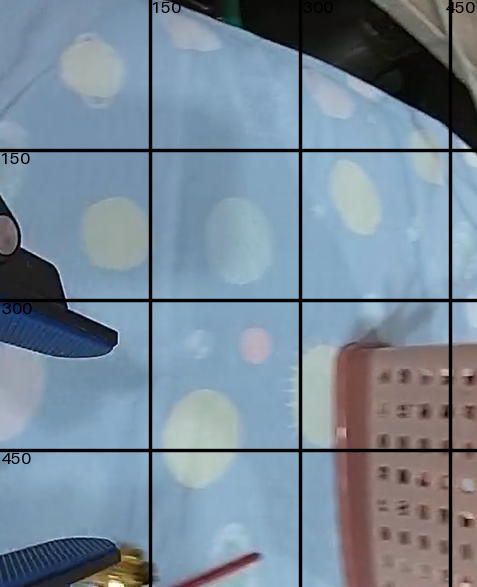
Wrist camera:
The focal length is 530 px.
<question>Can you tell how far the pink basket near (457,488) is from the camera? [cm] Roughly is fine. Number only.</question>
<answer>25</answer>
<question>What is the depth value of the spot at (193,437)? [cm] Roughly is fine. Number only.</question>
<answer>25</answer>
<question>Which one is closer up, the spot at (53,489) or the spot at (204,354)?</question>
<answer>spot at (53,489)</answer>
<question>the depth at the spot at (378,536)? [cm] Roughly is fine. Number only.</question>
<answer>29</answer>
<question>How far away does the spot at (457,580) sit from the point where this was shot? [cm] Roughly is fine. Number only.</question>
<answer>24</answer>
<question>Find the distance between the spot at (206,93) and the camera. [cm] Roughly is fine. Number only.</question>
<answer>29</answer>
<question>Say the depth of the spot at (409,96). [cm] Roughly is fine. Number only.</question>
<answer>63</answer>
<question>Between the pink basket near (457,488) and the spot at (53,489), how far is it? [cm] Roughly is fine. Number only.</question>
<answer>20</answer>
